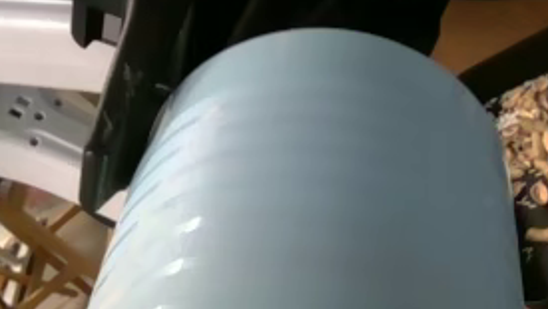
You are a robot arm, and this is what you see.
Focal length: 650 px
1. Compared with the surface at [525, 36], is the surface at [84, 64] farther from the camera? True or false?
false
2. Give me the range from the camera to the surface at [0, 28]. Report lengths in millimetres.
about 335 millimetres
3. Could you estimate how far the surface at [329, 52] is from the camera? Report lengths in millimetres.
about 99 millimetres
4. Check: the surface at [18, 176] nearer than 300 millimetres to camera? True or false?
false
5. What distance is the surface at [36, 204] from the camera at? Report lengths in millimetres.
about 2485 millimetres
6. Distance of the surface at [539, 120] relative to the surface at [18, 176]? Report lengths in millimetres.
about 433 millimetres
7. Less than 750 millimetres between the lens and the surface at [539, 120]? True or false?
true
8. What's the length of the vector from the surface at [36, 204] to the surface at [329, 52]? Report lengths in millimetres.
about 2563 millimetres
